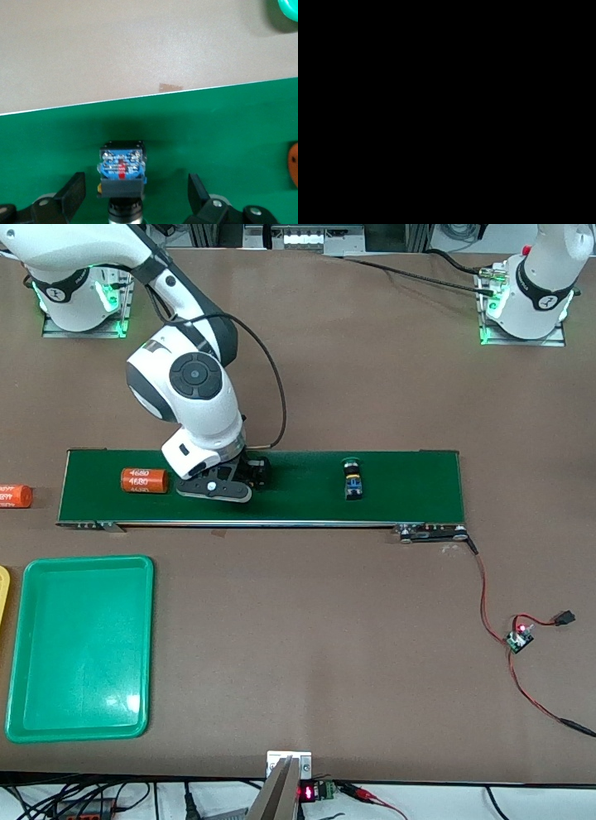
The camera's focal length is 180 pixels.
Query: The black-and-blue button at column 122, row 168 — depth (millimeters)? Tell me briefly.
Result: About 134 mm from the camera.
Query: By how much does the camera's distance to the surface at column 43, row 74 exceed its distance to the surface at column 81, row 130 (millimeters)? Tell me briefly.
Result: Roughly 68 mm farther from the camera.
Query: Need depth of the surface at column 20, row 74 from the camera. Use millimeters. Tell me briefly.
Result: About 228 mm from the camera.
